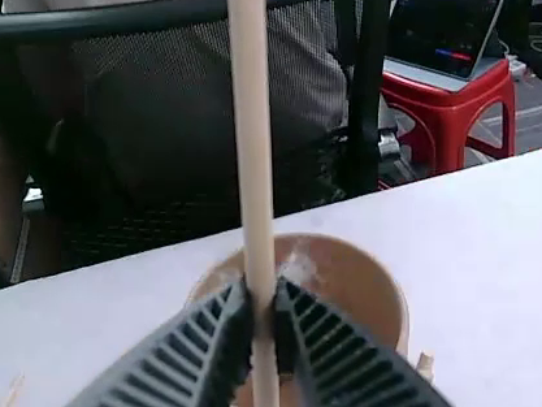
Looking at this photo, what's the depth of pixel column 293, row 90? Answer in a sentence. Answer: That's 66 centimetres.
Looking at this photo, what's the depth of pixel column 29, row 324? Answer in a sentence. Answer: That's 49 centimetres.
Looking at this photo, what's the depth of pixel column 465, row 100? Answer in a sentence. Answer: That's 128 centimetres.
Looking at this photo, what's the depth of pixel column 321, row 51? Answer in a sentence. Answer: That's 65 centimetres.
Looking at this photo, what's the depth of pixel column 161, row 117? Answer in a sentence. Answer: That's 67 centimetres.
Looking at this photo, what's the depth of pixel column 433, row 354? Answer in a sentence. Answer: That's 39 centimetres.
